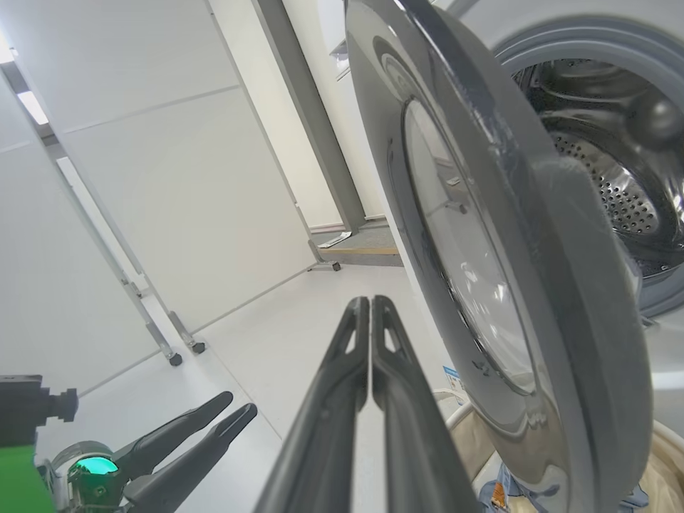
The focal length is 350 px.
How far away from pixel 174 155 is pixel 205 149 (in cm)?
17.7

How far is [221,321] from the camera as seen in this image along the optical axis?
90.33 inches

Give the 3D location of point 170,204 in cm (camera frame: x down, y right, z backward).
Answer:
(-30.3, -100.5, -214.5)

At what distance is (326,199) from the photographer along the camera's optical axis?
96.87 inches

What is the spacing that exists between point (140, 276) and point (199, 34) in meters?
1.404

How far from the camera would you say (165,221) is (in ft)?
7.035

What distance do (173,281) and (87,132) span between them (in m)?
0.901

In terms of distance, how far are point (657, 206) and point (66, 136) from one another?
230.9cm

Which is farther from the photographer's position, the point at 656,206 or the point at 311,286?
the point at 311,286

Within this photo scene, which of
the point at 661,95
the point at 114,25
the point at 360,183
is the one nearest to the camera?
the point at 661,95

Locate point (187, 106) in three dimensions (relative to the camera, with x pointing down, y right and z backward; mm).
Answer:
(-869, -891, -2094)

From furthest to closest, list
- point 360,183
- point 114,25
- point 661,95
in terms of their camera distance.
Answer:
point 360,183
point 114,25
point 661,95

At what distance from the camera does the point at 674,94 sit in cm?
25.8

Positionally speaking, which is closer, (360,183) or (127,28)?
(127,28)

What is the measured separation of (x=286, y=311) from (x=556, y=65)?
1.829 m

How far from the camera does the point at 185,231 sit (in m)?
2.195

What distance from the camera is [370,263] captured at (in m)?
2.178

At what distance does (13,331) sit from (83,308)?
304 millimetres

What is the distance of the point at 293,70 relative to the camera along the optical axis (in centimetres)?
211.2

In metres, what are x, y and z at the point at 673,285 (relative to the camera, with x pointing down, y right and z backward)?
(0.029, 0.336, -0.322)

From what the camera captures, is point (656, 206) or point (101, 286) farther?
point (101, 286)

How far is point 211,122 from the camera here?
2195mm

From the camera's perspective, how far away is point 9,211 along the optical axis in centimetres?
173.6
